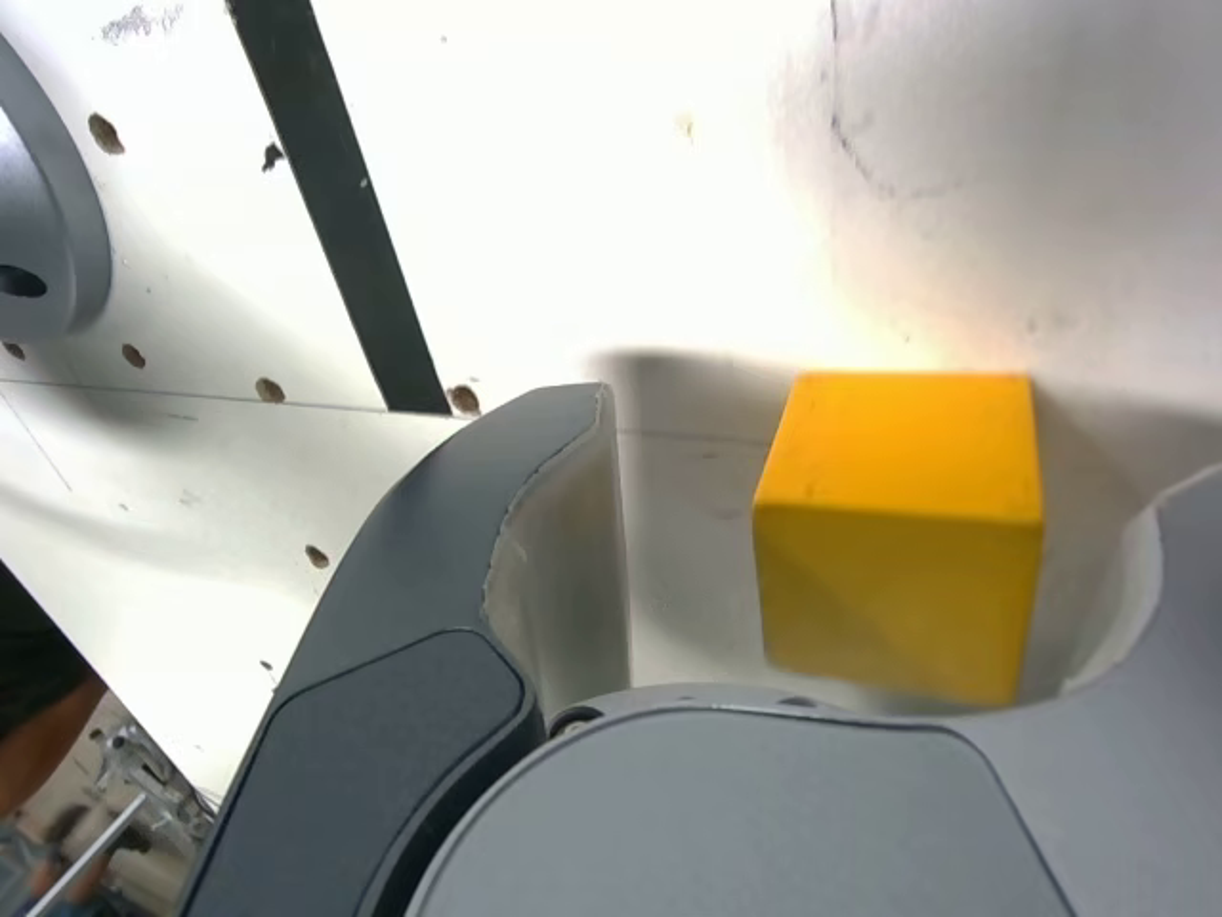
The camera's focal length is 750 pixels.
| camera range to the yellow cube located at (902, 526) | 10.7 centimetres. |
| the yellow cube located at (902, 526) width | 3.9 centimetres. |
